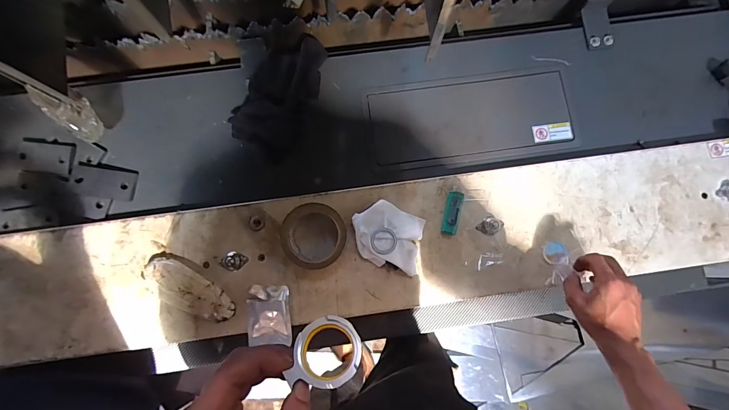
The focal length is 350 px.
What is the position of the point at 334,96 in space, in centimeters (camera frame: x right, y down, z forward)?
(-5.4, -19.9, 63.7)

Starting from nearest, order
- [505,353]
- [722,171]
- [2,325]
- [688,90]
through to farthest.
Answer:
[2,325] < [722,171] < [688,90] < [505,353]

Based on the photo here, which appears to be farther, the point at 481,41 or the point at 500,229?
the point at 481,41

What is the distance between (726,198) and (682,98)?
0.209 m

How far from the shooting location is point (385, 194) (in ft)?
1.938

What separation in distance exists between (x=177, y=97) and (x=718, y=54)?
1.029 metres

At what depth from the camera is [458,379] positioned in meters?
1.364

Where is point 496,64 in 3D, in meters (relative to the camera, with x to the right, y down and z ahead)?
(0.250, -0.266, 0.658)

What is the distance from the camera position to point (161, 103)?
2.032 feet

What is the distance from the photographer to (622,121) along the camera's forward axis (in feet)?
2.147

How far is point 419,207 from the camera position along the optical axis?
58.7cm

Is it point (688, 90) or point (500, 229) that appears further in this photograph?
point (688, 90)

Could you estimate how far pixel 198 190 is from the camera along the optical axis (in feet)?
1.996

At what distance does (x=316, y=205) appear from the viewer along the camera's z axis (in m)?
0.544

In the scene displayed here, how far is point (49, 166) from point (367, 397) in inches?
26.11

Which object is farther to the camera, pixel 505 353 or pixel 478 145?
pixel 505 353

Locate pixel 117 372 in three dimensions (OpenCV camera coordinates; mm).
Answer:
(-376, 254, 528)

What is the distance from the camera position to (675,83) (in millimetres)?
679

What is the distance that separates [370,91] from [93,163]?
50.6cm

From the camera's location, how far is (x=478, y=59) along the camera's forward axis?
658 mm

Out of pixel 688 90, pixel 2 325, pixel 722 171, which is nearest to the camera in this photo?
pixel 2 325

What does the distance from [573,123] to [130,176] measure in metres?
0.804

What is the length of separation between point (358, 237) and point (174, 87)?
1.393 ft
